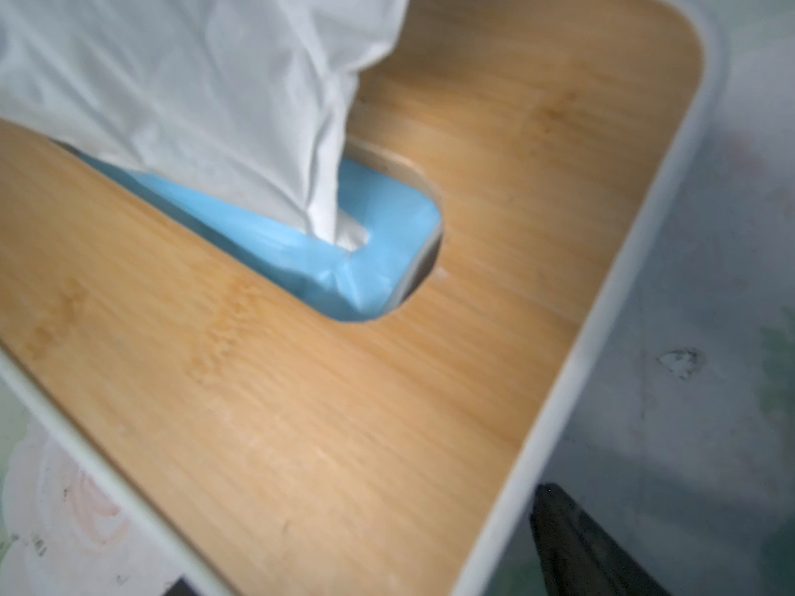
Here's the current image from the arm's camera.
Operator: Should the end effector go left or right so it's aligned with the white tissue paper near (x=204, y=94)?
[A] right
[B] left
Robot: B
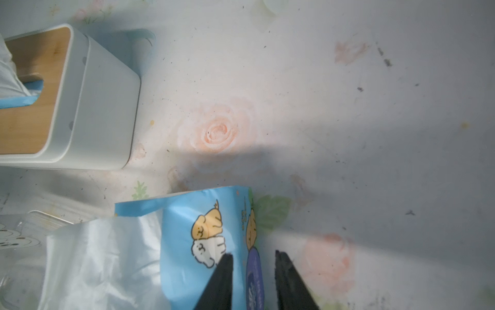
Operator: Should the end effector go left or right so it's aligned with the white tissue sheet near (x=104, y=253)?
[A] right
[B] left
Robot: B
